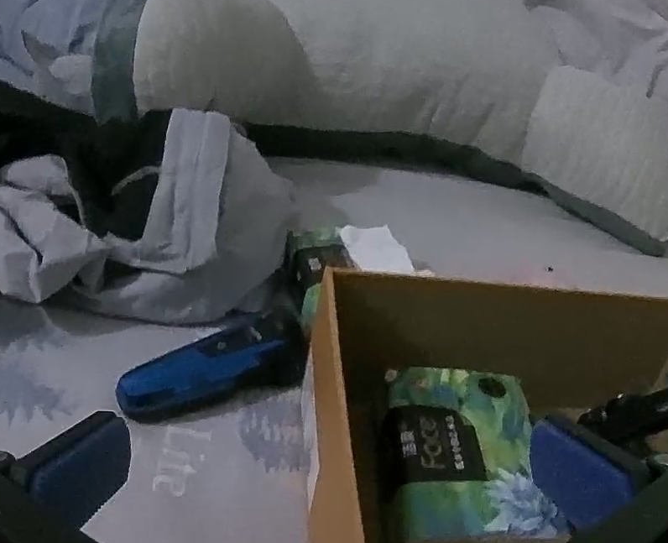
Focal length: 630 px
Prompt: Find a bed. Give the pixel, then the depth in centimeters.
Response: (485, 228), 69.0 centimetres

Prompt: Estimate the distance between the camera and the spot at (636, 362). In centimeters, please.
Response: Around 42.1 centimetres.

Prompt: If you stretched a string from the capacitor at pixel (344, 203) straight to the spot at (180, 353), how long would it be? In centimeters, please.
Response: Not in this picture.

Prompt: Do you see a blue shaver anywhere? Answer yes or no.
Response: Yes.

